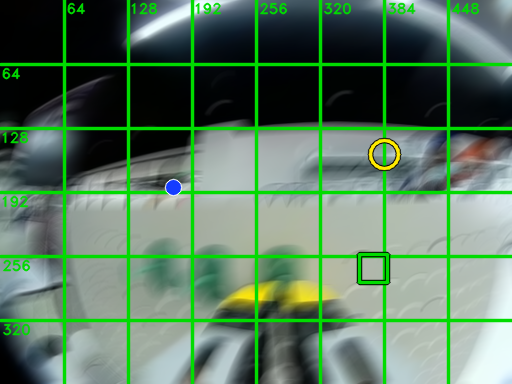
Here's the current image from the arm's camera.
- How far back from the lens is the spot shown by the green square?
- 11 cm
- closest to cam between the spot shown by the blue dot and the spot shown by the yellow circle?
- the spot shown by the yellow circle
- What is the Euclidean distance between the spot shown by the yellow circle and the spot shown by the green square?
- 268 cm
